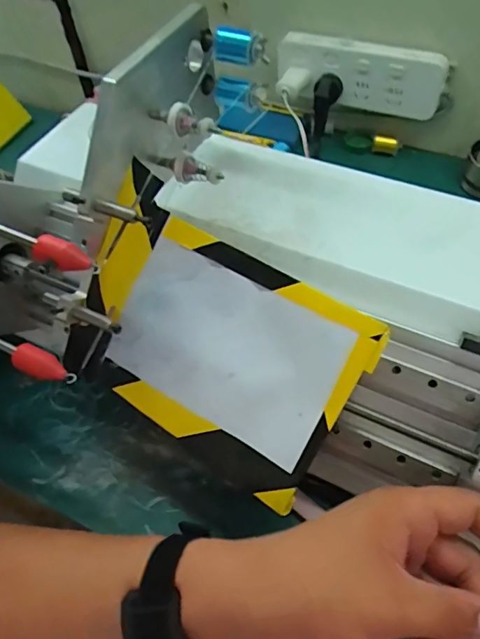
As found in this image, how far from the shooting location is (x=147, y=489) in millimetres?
423

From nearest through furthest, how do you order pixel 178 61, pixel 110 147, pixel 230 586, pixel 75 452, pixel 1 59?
pixel 230 586
pixel 110 147
pixel 178 61
pixel 75 452
pixel 1 59

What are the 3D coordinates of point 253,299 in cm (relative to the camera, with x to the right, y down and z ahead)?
(1.0, -1.5, 36.5)

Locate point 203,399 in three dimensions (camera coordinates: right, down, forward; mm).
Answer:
(-27, 60, 368)

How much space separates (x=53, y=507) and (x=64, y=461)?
0.141 feet

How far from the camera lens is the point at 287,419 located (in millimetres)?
340

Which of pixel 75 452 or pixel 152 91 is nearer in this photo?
pixel 152 91

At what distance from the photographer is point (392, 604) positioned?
248 millimetres

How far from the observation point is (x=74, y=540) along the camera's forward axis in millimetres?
328

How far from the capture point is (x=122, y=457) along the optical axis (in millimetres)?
442

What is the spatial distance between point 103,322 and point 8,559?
0.167m

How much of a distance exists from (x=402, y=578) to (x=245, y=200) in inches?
11.98

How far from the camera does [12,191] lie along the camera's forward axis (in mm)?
424

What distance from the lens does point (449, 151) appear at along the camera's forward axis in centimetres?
66.0

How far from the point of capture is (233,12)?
27.12 inches

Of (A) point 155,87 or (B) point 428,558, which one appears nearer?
(B) point 428,558

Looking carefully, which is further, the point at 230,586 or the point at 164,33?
the point at 164,33

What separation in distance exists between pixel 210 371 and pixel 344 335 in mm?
103

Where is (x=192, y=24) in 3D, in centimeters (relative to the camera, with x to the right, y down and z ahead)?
(-3.5, -21.8, 36.5)

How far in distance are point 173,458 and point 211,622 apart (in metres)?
0.189

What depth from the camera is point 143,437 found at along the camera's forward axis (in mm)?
454

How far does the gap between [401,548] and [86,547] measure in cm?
19.5

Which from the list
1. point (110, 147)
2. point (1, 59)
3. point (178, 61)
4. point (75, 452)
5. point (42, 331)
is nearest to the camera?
point (110, 147)
